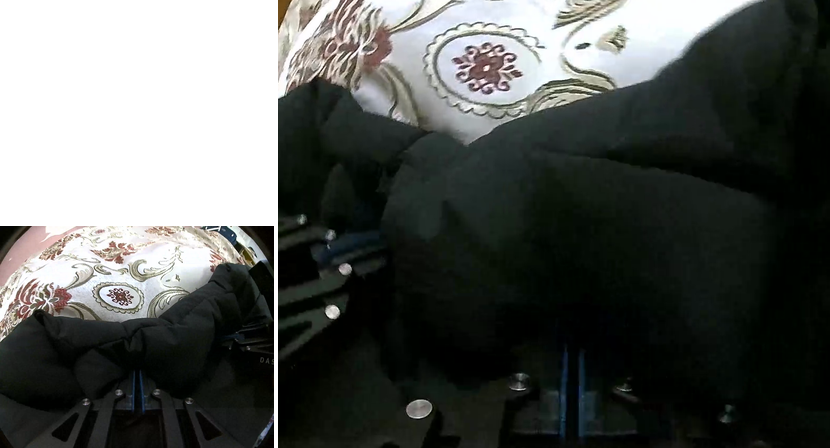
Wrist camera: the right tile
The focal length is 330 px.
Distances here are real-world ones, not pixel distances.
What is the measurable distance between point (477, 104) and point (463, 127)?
0.63 inches

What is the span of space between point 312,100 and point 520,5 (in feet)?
0.502

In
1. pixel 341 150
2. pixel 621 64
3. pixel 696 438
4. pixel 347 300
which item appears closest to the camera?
pixel 696 438

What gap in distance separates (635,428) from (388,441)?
5.5 centimetres

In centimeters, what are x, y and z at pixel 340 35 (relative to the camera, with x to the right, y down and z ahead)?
(-18.0, -15.9, 19.3)

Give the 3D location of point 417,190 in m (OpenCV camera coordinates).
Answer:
(-0.061, -0.015, 0.135)

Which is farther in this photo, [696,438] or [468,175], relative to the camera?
[468,175]

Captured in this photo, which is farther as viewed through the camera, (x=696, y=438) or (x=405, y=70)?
(x=405, y=70)

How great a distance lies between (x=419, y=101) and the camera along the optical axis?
0.588 ft

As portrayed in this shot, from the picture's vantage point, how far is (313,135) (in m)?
0.162

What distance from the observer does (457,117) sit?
0.587 feet

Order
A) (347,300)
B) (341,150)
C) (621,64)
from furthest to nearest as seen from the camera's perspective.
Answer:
(341,150) > (347,300) > (621,64)

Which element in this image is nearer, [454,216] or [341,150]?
[454,216]

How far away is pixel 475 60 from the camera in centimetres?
17.4

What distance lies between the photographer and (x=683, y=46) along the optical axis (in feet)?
0.291

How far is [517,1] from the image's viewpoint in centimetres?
17.3

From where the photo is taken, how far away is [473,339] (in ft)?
0.377

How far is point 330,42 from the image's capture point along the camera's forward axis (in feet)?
0.644

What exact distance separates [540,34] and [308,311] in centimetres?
18.9

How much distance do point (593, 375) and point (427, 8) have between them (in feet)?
0.753

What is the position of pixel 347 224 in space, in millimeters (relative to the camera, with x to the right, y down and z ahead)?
(-122, -1, 162)

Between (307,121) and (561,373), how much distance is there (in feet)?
0.705

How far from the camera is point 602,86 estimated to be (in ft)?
0.382
